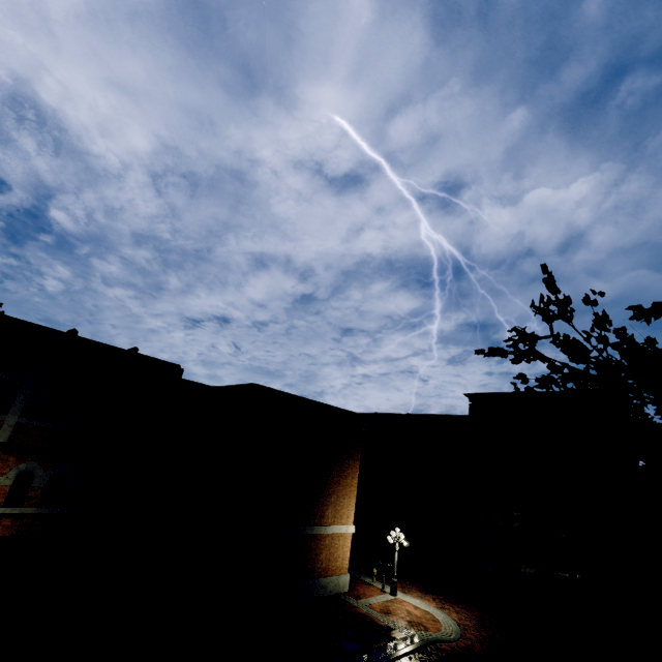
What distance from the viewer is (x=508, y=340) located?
4.55 meters

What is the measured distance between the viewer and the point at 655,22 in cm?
7938

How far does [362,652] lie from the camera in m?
13.9

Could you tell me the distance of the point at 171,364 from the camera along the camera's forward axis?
1350 inches

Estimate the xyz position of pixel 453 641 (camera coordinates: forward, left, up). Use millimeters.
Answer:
(16203, -6000, -15216)

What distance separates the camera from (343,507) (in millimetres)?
21047

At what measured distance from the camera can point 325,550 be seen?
19.5 m

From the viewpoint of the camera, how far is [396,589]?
20.5 meters

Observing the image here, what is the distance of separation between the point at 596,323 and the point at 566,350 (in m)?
0.72

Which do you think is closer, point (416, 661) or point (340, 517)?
point (416, 661)

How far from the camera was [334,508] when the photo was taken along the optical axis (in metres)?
20.5

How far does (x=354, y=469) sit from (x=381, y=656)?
9.46 m

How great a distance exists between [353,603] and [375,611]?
1.32 meters

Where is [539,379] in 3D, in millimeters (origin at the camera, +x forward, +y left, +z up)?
(3941, -2482, -573)

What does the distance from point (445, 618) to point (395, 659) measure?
6567 mm

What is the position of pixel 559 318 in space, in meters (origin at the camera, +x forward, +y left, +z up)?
(4.15, -2.86, 0.16)

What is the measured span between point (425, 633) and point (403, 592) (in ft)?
19.1

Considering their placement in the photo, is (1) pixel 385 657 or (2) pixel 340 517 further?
(2) pixel 340 517

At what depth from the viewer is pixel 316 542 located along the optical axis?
19188 mm

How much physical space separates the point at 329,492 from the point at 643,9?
129292mm
